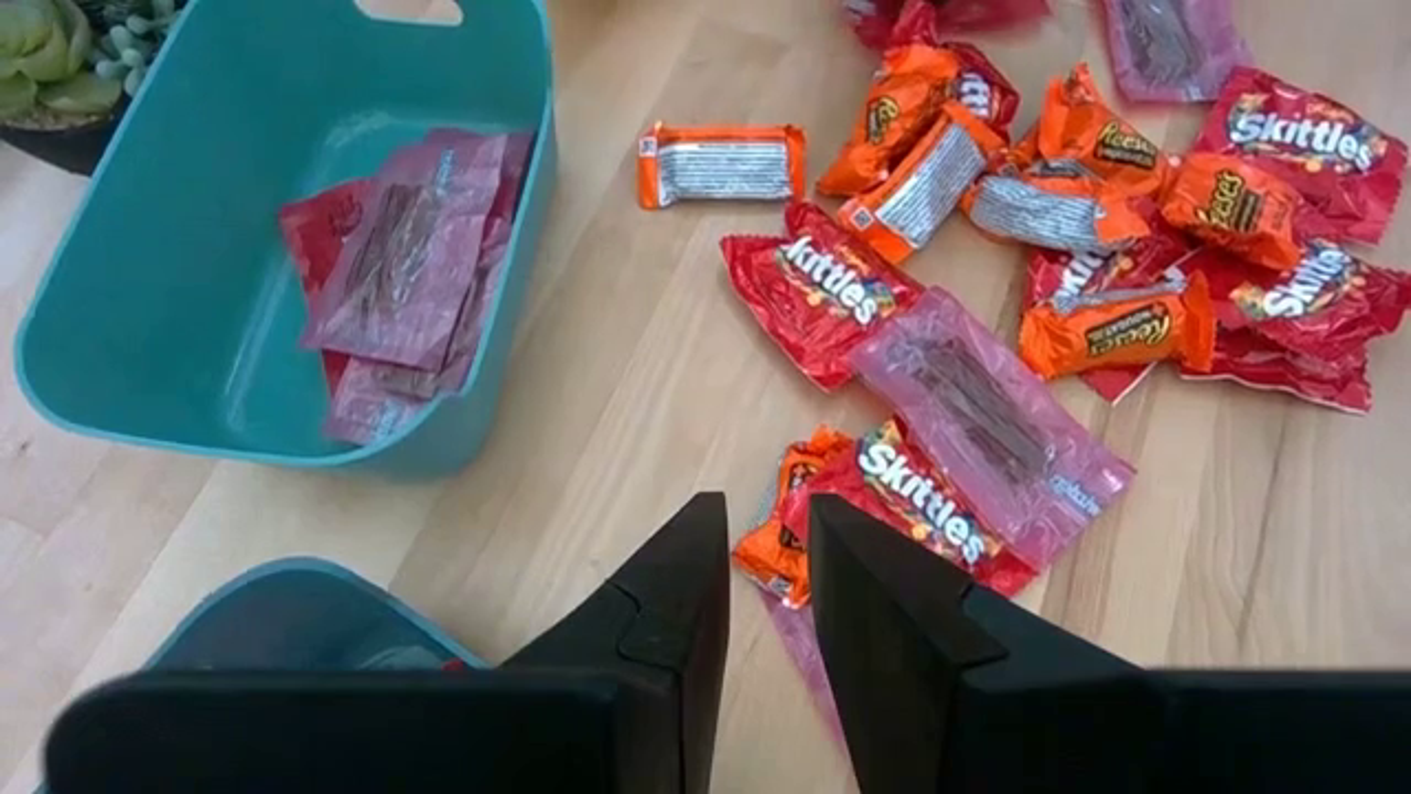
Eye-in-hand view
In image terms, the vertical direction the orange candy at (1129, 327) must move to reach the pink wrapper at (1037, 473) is down.
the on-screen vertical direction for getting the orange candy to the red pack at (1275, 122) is up
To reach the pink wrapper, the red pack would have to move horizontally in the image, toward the left.
